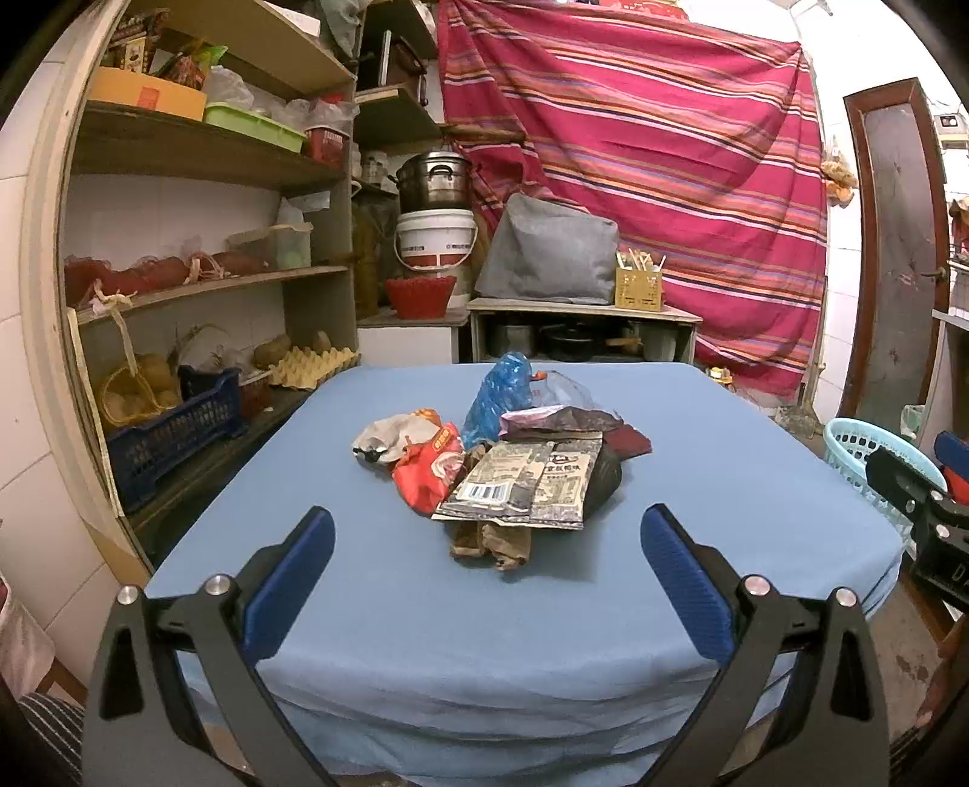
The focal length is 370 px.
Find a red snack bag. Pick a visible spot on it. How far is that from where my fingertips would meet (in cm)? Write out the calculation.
Where the fingertips would meet: at (484, 495), depth ≈ 13.1 cm
Red snack bag: at (425, 474), depth ≈ 30.2 cm
Forward = object depth − fingertip depth = 30.2 − 13.1 = 17.1 cm
Right of the fingertips ≈ -4.9 cm
Down from the fingertips ≈ 2.8 cm
Distance = √(forward² + right² + down²) = √(17.1² + (-4.9)² + 2.8²) = 18.0 cm
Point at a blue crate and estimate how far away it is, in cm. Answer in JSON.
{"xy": [213, 395], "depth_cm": 54.0}
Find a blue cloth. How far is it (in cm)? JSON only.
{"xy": [418, 665], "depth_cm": 17.5}
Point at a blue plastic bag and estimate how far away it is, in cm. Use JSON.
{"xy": [506, 386], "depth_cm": 37.9}
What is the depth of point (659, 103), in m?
1.050
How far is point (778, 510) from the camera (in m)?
0.273
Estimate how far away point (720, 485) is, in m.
0.326
